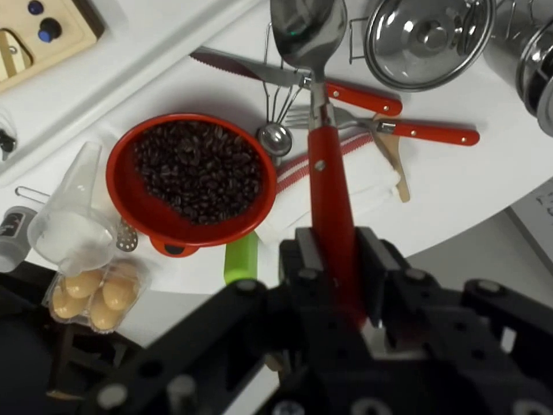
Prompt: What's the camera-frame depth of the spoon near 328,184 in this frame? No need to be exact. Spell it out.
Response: seventeen centimetres

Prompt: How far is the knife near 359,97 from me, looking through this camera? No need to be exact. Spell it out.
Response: thirty-nine centimetres

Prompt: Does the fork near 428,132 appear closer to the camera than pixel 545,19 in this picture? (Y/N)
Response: N

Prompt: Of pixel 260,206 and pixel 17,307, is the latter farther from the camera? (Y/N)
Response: Y

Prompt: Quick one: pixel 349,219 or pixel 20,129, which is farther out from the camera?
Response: pixel 20,129

